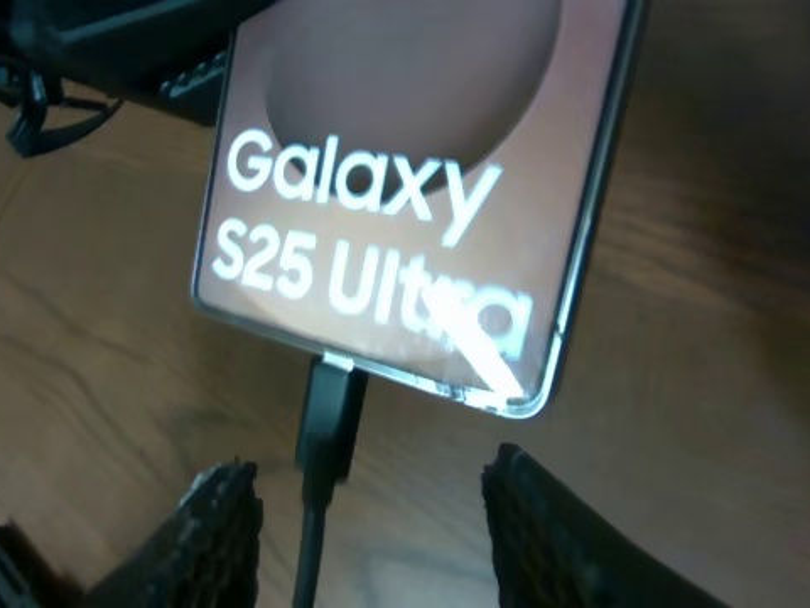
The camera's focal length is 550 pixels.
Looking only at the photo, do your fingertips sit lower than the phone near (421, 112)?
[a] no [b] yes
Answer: b
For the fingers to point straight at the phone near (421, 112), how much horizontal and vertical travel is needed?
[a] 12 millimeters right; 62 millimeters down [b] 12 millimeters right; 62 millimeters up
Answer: b
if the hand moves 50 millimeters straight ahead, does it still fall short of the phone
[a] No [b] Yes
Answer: a
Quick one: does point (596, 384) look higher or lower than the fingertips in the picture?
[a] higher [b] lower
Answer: a
